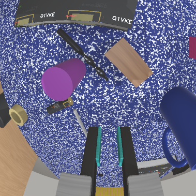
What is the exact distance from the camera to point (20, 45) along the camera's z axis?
0.403 feet

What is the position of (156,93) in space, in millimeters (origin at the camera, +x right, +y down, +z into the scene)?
(90, -6, 142)

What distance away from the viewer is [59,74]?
0.084m

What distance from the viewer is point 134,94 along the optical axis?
0.147 m

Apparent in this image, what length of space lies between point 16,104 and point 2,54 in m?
0.112

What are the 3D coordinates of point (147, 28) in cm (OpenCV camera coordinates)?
(5.9, -8.9, 9.9)

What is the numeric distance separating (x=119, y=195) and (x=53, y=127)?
56.3 centimetres

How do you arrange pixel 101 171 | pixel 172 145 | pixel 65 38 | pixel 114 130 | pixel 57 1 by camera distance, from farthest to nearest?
pixel 101 171, pixel 172 145, pixel 114 130, pixel 65 38, pixel 57 1

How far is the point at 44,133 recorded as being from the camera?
21.7 centimetres

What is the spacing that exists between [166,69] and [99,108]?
0.120 m

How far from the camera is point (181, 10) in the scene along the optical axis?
0.072 metres

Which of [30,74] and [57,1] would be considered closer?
[57,1]

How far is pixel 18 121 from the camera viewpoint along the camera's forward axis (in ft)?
0.629

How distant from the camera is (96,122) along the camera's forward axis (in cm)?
18.0

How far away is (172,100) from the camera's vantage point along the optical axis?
12.0cm

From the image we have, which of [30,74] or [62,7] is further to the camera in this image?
[30,74]

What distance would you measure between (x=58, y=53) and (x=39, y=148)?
29.3cm
